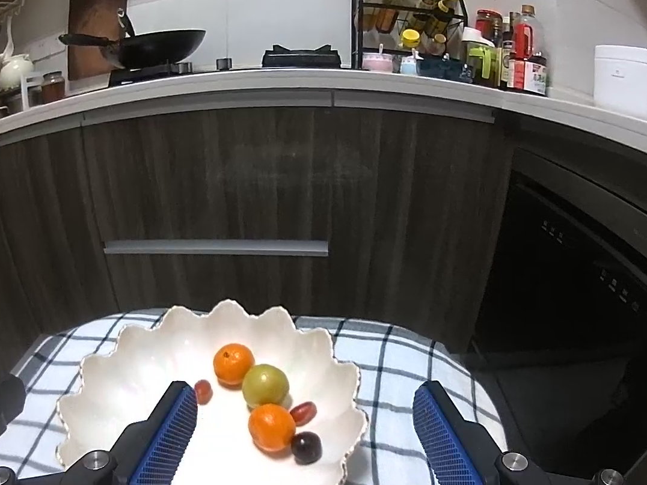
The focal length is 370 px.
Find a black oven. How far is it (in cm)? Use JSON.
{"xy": [601, 291], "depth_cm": 42.1}
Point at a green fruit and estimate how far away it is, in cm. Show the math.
Position in the image: (265, 386)
Opposite edges: (241, 388), (288, 382)
Span in pixels = √((288 − 241)² + (388 − 382)²) = 47 px
Physical span ≈ 4.7 cm
Distance = focal length × physical span ÷ span in pixels = 370 × 4.7 ÷ 47 = 37.0 cm
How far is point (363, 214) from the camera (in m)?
0.81
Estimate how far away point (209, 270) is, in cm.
90.0
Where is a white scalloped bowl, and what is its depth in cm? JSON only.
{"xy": [107, 411], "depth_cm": 32.7}
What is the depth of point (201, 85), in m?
0.66
